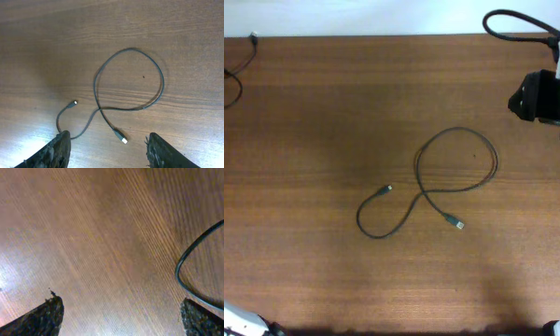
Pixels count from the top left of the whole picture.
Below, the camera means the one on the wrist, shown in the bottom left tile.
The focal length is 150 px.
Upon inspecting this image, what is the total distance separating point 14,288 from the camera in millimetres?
172

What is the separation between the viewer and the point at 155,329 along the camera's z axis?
5.57 inches

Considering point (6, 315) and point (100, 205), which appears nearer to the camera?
point (100, 205)

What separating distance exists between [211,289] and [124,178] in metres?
0.12

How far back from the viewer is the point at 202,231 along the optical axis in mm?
119

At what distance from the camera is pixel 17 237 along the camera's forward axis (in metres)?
0.16

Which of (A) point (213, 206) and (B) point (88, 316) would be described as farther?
(B) point (88, 316)

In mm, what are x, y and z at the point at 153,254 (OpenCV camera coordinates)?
(37, 2, 132)

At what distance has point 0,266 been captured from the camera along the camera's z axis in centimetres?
17.2

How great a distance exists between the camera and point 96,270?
0.15 metres

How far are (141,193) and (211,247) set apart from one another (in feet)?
0.24

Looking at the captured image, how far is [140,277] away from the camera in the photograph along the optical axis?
0.452ft

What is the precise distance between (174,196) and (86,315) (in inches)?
5.51

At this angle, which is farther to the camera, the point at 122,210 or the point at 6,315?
the point at 6,315

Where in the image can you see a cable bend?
(178,269)

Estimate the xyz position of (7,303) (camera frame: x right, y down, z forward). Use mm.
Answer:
(-115, 57, 178)

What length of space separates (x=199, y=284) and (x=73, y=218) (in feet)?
0.42

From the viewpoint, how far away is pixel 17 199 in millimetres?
156
